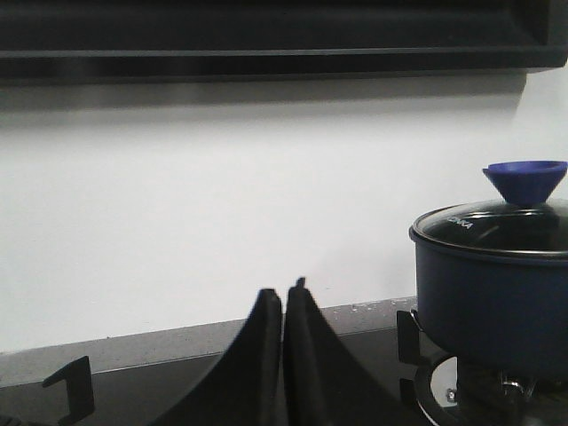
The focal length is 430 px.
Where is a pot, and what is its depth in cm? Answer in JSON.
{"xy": [492, 257], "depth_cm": 28.4}
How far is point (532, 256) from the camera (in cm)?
27.2
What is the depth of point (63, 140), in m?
0.51
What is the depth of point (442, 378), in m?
0.39
